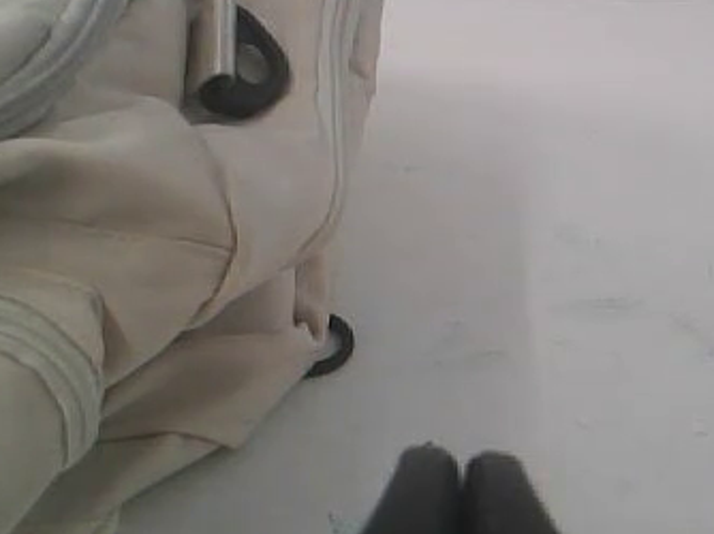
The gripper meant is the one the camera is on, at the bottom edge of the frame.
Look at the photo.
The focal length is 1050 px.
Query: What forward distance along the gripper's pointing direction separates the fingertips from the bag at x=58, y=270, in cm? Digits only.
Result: 12.2
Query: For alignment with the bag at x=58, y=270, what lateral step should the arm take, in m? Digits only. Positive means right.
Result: -0.089
